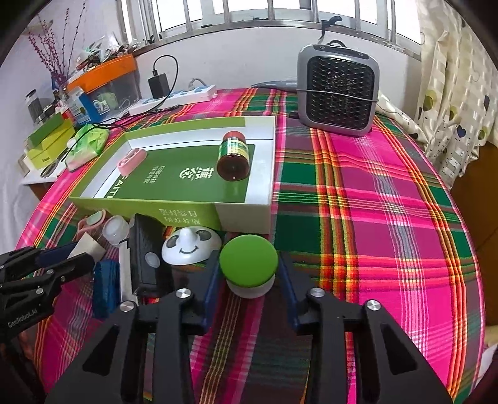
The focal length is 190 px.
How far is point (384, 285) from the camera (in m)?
0.108
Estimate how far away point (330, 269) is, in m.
0.125
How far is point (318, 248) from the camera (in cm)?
13.7
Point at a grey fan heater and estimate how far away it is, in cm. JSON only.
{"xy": [338, 79], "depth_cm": 18.4}
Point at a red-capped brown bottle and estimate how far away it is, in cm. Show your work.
Location: (232, 167)
Edge pixels: (218, 156), (249, 156)
Size in the image = 249 - 218 = 31 px
Physical size ≈ 2.8 cm
Distance = focal length × physical size / size in the image = 190 × 2.8 / 31 = 17.2 cm
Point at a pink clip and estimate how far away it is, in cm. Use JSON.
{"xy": [132, 160], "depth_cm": 22.1}
